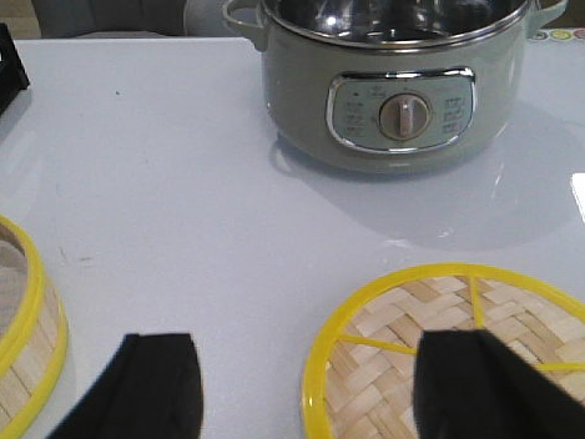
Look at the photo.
depth of the spot at (484, 195)	0.549 meters
the spot at (109, 328) distance to camera	0.460 meters
depth to the spot at (30, 223)	0.551 meters
estimated depth of the spot at (14, 173)	0.606 meters
